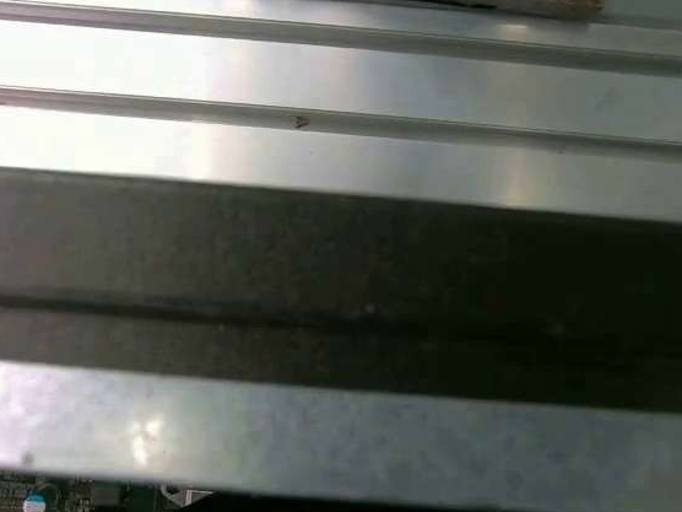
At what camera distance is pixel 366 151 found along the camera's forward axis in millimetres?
216

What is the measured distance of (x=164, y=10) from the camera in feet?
0.70

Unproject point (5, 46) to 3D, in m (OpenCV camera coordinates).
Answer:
(-0.148, -0.093, 0.209)

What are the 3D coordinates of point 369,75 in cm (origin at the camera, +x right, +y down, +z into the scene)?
(1.3, -8.0, 21.7)

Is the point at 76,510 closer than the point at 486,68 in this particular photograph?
Yes

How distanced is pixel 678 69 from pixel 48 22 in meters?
0.29

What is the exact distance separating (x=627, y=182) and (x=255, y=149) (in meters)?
0.16

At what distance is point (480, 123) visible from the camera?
0.21 meters

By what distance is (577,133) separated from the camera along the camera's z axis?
21.7 cm

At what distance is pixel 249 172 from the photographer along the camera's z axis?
0.696ft

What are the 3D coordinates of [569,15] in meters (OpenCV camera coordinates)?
(0.103, -0.108, 0.220)

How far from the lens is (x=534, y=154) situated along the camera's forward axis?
0.715 feet

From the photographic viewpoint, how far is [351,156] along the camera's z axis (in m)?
0.21

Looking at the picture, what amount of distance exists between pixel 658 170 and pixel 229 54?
0.646 ft

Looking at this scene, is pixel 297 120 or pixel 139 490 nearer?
pixel 139 490

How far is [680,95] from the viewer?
8.71 inches

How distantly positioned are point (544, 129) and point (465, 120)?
35mm

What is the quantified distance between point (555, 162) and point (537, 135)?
1.4cm

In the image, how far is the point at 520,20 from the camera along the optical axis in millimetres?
222

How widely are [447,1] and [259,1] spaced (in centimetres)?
8.4
